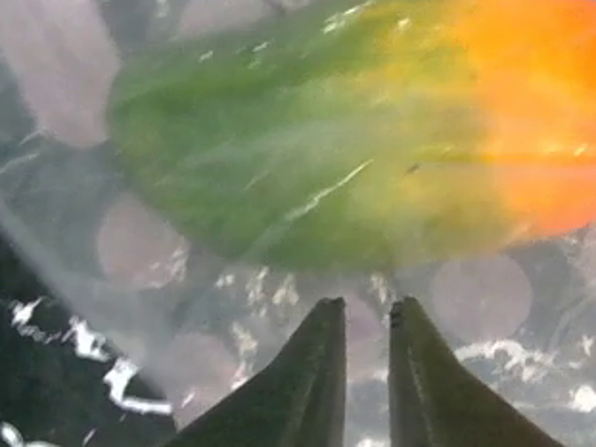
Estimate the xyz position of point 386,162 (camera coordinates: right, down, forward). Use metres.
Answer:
(0.017, -0.012, 0.157)

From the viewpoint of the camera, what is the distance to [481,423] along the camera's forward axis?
0.088 m

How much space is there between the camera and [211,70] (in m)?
0.169

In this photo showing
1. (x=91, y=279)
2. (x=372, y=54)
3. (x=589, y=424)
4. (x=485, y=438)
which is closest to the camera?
(x=485, y=438)

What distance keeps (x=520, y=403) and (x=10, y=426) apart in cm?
14.6

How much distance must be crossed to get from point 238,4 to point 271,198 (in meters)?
0.067

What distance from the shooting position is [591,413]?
0.212 metres

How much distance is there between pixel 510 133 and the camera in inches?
5.89

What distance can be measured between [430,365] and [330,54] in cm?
7.2

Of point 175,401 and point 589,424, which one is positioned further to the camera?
point 175,401

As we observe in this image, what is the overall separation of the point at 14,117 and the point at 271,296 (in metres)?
0.085

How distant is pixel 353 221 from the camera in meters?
0.164

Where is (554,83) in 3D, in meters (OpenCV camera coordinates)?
(0.047, -0.026, 0.149)

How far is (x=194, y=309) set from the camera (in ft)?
0.752

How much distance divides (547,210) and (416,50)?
39mm

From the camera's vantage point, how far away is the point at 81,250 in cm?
23.4

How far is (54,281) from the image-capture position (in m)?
0.238

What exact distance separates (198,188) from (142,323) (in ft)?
0.234

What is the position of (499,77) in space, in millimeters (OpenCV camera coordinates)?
(37, -27, 149)

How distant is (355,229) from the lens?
165 mm

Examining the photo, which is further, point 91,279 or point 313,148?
point 91,279

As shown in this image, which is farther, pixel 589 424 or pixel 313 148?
pixel 589 424

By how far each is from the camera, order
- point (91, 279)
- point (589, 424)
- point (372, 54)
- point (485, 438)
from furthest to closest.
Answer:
point (91, 279) → point (589, 424) → point (372, 54) → point (485, 438)
